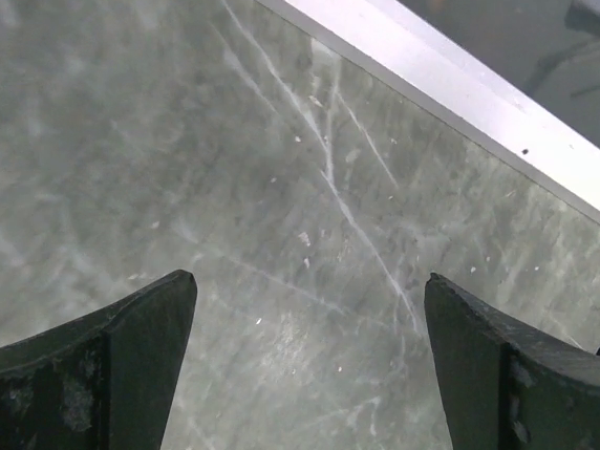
* **true distance the spot at (277, 148) to the spot at (197, 116):** 3.9cm
* **farther object (the spot at (357, 12) | the spot at (303, 326)):** the spot at (303, 326)
* **nearest to cam (the spot at (219, 276)|the spot at (536, 265)):** the spot at (219, 276)
